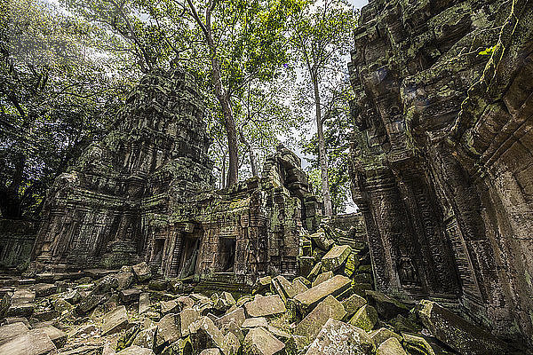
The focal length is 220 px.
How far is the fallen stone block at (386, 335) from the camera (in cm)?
268.9
